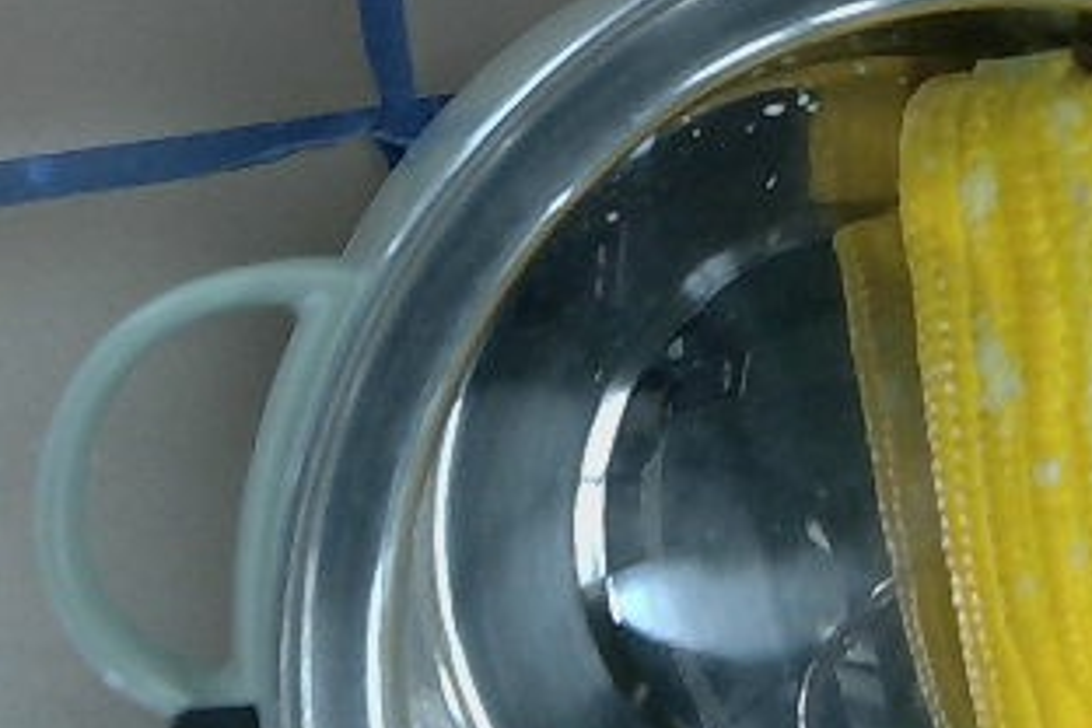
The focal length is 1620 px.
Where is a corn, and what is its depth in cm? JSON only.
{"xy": [1044, 176], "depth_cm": 27.7}
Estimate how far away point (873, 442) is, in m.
0.335
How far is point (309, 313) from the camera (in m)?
0.239
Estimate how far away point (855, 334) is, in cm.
33.5
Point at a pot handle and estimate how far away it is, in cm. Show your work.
Location: (236, 292)
Endpoints: (130, 699), (219, 274)
Apparent size = sqrt((219 - 130)^2 + (699 - 274)^2) = 434 px
Real size ≈ 6.2 cm
Depth = focal length * real size / apparent size = 1620 * 6.2 / 434 = 23.1 cm
